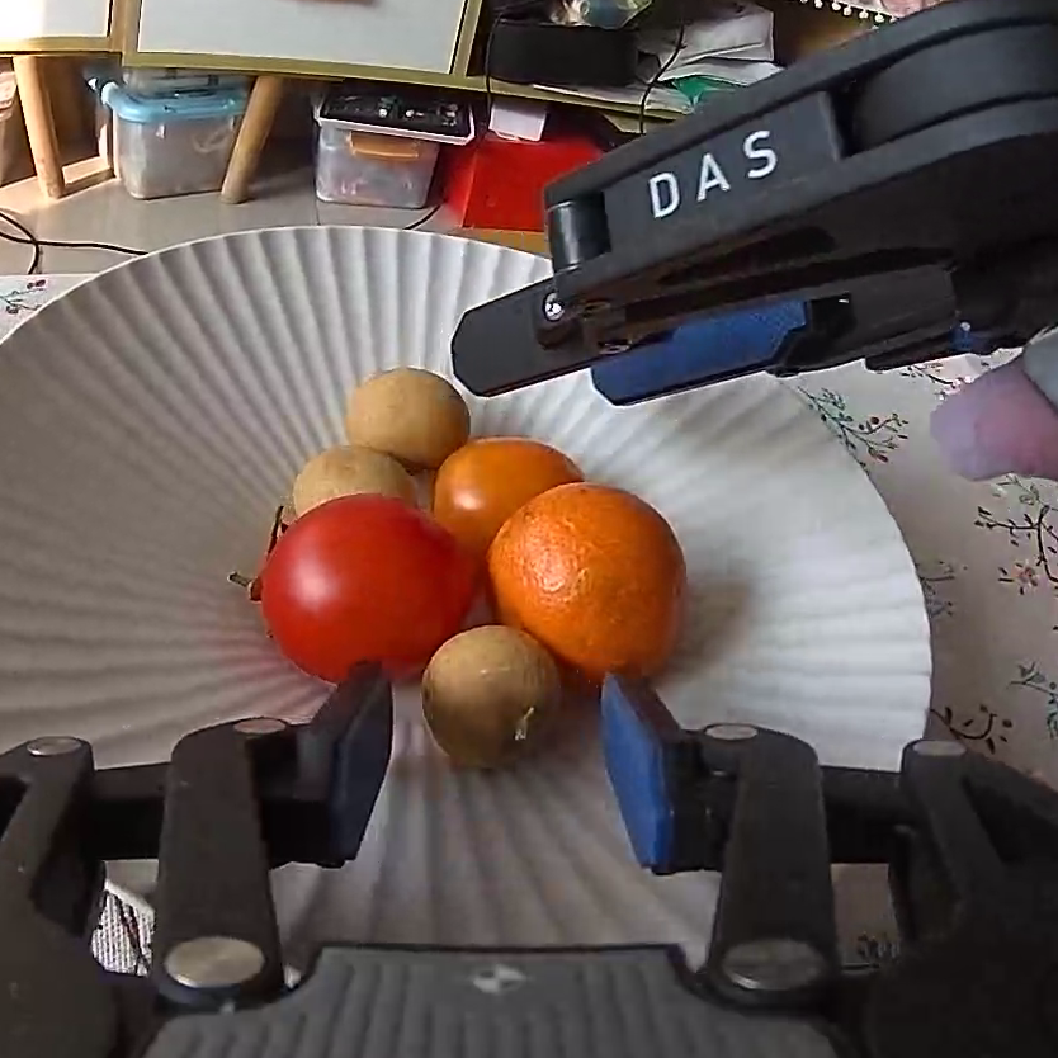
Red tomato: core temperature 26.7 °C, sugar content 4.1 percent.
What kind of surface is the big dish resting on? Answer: It is resting on a surface covered with a pale cloth with a floral and twig pattern.
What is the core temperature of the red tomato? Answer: The red tomato's core temperature is 26.7 °C.
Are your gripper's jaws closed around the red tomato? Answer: No, my jaws are open and aren't holding the tomato.
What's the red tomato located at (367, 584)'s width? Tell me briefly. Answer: 3.7 centimetres wide.
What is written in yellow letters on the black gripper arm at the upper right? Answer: The letters on that arm are white, not yellow, and they read DAS.
